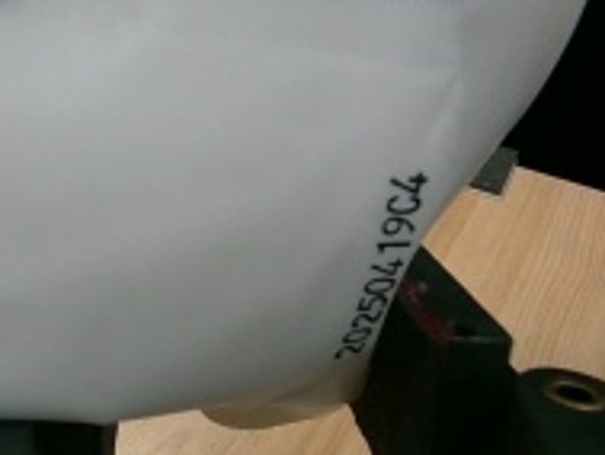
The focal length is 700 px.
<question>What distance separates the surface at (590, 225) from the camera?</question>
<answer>33.3 centimetres.</answer>
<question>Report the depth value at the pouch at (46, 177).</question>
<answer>5.7 centimetres.</answer>
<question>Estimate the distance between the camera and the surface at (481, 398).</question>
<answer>7.7 centimetres.</answer>
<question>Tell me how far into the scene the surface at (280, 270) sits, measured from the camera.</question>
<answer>6.6 centimetres.</answer>
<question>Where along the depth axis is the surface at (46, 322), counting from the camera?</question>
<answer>6.0 centimetres.</answer>
